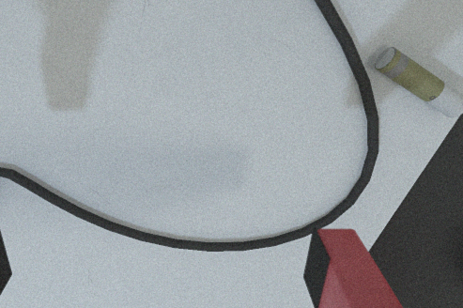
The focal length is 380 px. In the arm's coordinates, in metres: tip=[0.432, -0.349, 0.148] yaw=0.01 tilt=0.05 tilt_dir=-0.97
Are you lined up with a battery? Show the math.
Battery: pixel (421, 83)
Going straight down, the gripper lands at: (163, 160)
Gap right in the picture: about 0.107 m
Gap up in the picture: about 0.043 m
Picture right, in the arm's axes = (cos(yaw), sin(yaw)) = (cos(0.01), sin(0.01)) = (1.000, 0.010)
Picture up, in the arm's axes = (-sin(yaw), cos(yaw)) = (-0.010, 1.000)
Move = gap right * picture right + gap up * picture up = 0.107 * (1.000, 0.010) + 0.043 * (-0.010, 1.000) = (0.107, 0.044) m
Goal = tip + move = (0.432, -0.349) + (0.107, 0.044) = (0.539, -0.305) m
Distance to move = sqrt(0.107^2 + 0.044^2) = 0.116 m
Lined up (within 0.02 m)? 0.116 >= 0.02, so no
